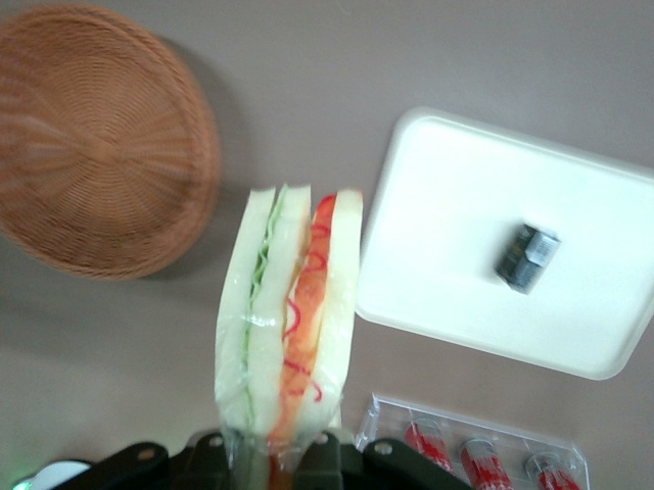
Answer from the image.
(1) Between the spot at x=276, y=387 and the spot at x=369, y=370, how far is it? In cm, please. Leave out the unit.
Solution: 44.5
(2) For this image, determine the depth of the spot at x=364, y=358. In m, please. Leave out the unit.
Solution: 0.549
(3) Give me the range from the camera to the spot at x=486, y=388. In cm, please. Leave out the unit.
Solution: 55.4
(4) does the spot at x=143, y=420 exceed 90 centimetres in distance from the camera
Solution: No.
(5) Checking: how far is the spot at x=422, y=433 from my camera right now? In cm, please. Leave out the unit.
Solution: 55.7
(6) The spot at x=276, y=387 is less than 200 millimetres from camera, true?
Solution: Yes.
